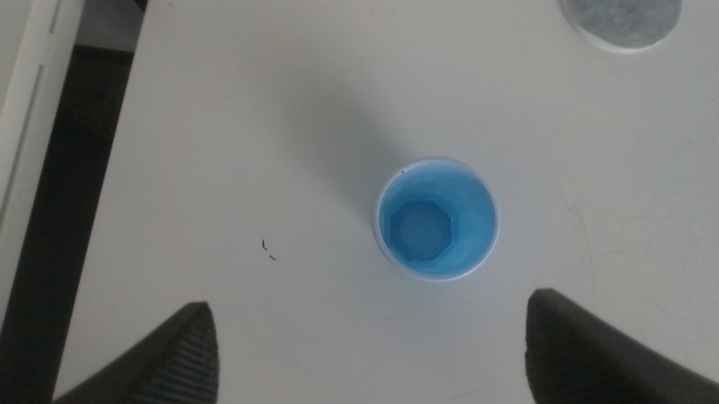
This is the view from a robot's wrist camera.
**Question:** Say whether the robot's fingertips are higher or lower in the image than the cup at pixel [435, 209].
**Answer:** Lower

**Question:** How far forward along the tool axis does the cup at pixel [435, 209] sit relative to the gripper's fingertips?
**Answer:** Approx. 230mm

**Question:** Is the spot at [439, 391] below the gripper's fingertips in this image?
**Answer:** Yes

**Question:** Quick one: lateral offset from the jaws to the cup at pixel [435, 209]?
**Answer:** Right 49mm

